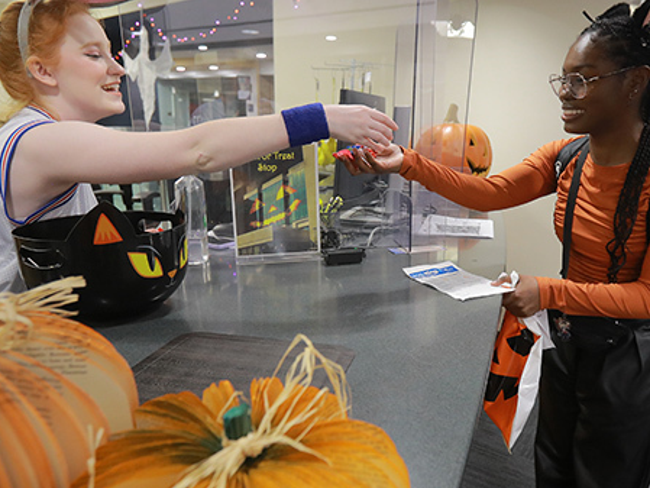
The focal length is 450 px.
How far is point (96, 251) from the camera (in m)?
0.81
